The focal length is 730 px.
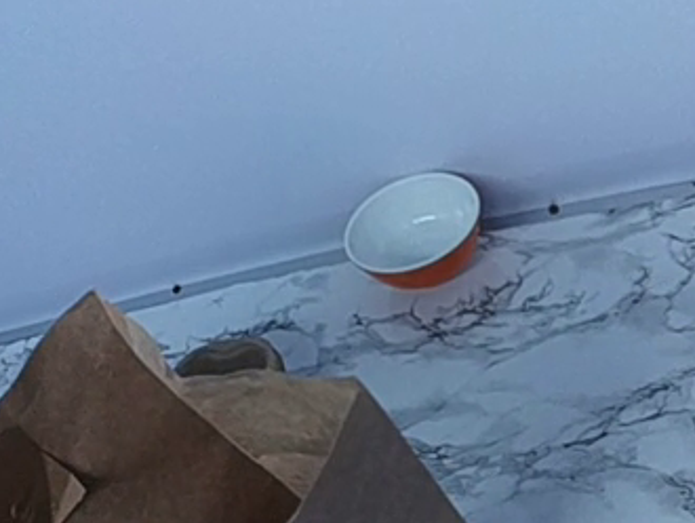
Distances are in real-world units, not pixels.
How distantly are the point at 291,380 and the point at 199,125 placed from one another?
0.511 metres

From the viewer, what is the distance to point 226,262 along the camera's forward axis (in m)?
0.762

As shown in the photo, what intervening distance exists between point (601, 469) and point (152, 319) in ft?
1.607

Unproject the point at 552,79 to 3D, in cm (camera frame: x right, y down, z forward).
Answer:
(16.1, -14.9, 55.8)

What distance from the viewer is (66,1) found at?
56.9 centimetres

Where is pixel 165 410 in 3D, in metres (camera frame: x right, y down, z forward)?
(-0.062, 0.049, 0.237)

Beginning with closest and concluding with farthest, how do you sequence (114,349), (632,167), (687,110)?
(114,349) → (687,110) → (632,167)

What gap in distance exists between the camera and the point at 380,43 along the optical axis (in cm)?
56.3

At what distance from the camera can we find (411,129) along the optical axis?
2.018ft

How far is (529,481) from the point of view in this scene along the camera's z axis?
0.453 metres

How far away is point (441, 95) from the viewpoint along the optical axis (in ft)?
1.927

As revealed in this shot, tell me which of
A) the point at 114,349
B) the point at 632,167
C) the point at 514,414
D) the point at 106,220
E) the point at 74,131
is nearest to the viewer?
the point at 114,349

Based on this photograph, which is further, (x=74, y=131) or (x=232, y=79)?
(x=74, y=131)

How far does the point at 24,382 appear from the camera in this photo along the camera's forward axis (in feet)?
0.706

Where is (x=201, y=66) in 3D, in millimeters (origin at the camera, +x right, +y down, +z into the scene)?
(-126, -166, 601)

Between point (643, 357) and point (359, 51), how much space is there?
0.322m

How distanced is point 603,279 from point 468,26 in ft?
0.736

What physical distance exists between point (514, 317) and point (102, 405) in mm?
390

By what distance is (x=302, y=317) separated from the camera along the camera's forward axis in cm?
65.9

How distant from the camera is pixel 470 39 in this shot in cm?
54.6

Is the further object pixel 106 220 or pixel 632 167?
pixel 106 220

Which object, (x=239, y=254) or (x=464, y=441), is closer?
(x=464, y=441)

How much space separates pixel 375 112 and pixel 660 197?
0.831 ft
